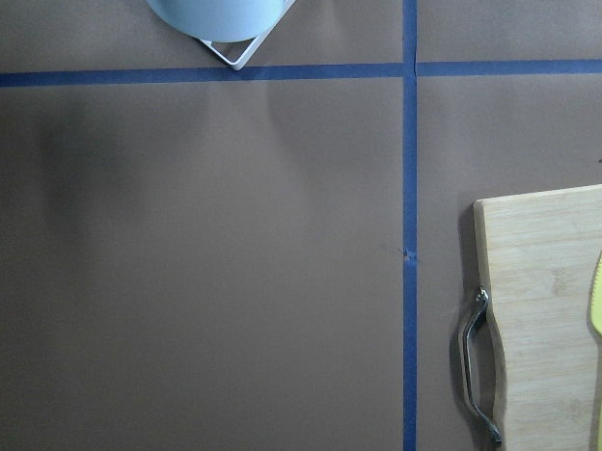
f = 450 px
Depth of the point at column 250, row 104 from the viewer? A rough figure will do. Don't use digits.

Thirteen inches

Estimate the distance from the camera to the point at column 83, row 105. A rough figure will do. Don't use digits.

Thirteen inches

Along the viewing direction, how far away is the point at column 568, row 347? A rough figure will do. Don't use digits.

Twelve inches

What is the distance between the camera and the point at column 108, row 377? A rough figure will do. Don't use digits.

Thirteen inches

